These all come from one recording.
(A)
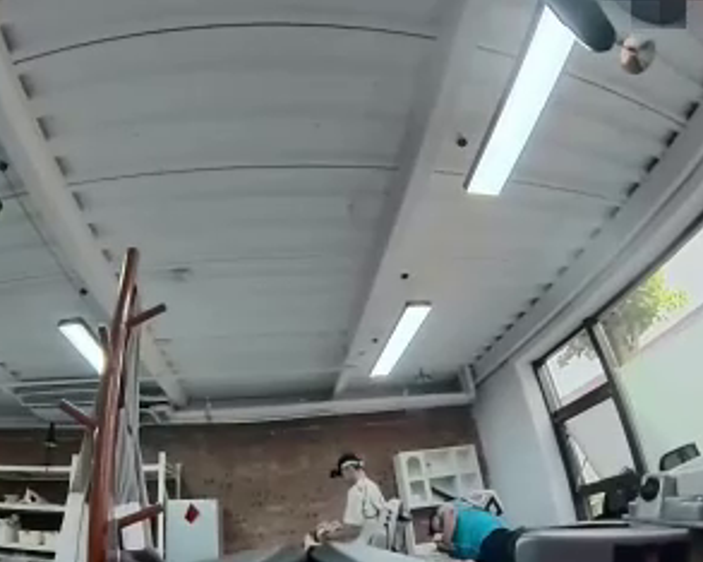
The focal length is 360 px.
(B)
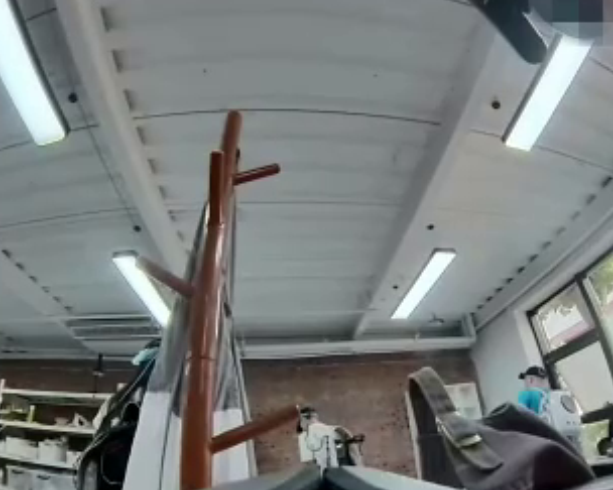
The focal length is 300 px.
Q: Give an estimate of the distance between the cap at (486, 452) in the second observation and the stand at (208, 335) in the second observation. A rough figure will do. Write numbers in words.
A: twenty-nine centimetres
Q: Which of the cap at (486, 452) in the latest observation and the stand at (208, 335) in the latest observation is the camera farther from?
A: the stand
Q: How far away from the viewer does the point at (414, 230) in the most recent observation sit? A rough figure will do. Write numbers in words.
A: two hundred thirty-five centimetres
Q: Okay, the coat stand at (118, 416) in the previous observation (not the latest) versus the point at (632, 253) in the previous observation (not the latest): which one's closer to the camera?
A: the coat stand at (118, 416) in the previous observation (not the latest)
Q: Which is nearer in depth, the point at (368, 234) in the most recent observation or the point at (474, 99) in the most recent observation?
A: the point at (474, 99) in the most recent observation
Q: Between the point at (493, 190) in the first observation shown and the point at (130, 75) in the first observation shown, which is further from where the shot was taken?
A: the point at (493, 190) in the first observation shown
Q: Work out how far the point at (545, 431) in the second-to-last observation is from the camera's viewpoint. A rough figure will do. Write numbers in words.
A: three hundred forty centimetres
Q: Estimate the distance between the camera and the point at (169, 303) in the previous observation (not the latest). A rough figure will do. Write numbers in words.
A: two hundred sixty-two centimetres
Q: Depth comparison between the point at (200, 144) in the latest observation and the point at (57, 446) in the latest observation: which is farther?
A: the point at (57, 446) in the latest observation
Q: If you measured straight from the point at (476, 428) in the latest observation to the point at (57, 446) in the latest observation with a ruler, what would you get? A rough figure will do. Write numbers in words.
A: four hundred thirty-seven centimetres
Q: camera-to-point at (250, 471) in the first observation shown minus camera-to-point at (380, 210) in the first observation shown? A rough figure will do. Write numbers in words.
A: one hundred twenty-two centimetres
